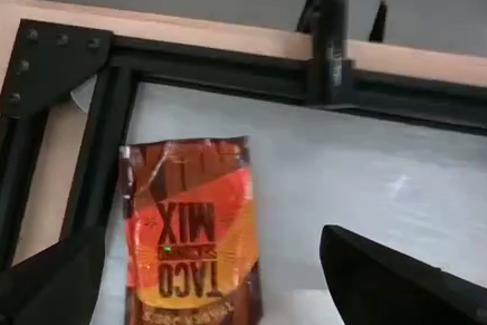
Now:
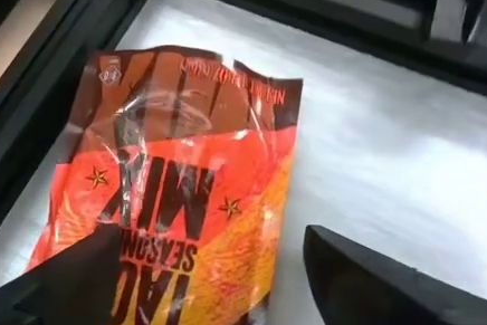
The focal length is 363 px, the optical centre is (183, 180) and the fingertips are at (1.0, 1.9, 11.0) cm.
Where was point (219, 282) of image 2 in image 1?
[232, 260]
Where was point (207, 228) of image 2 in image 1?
[217, 233]
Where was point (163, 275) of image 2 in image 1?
[202, 264]
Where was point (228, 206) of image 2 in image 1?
[225, 219]
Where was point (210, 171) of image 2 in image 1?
[211, 203]
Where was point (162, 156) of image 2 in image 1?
[183, 201]
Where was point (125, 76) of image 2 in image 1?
[147, 159]
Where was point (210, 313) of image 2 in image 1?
[232, 276]
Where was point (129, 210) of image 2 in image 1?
[173, 235]
